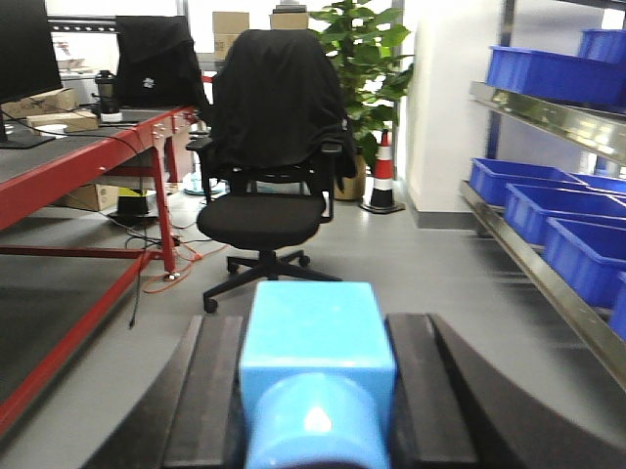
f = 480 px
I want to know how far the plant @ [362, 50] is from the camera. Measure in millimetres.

It's about 2878 mm away.

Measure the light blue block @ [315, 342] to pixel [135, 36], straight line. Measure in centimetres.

roughly 245.9 cm

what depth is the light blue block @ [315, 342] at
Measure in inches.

Close to 3.6 in.

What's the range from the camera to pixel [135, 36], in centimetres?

Roughly 224.9 cm from the viewpoint.

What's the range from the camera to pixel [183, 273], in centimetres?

About 237.3 cm.

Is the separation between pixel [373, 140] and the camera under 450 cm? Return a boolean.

True

